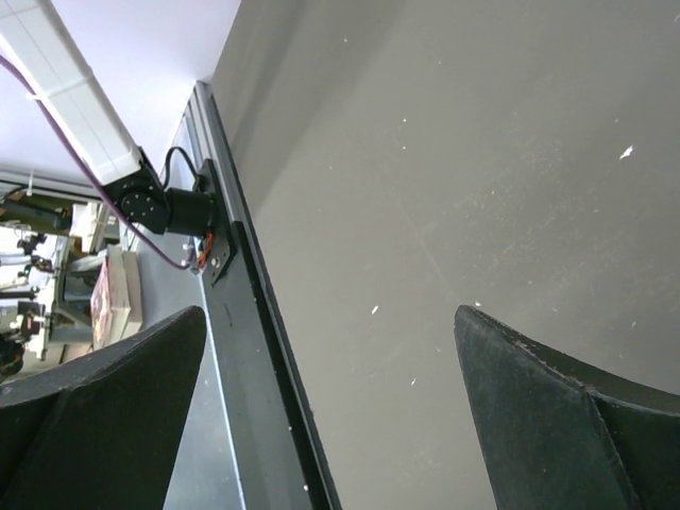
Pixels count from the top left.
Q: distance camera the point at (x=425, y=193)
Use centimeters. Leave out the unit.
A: 28.8
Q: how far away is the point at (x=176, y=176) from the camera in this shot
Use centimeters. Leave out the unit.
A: 77.3
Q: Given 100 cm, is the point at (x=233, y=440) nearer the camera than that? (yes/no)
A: Yes.
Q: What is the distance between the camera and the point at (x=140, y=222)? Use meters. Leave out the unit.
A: 0.512
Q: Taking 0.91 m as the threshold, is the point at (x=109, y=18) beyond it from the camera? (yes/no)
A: No.
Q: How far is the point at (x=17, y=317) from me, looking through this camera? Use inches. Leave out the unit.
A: 119.7
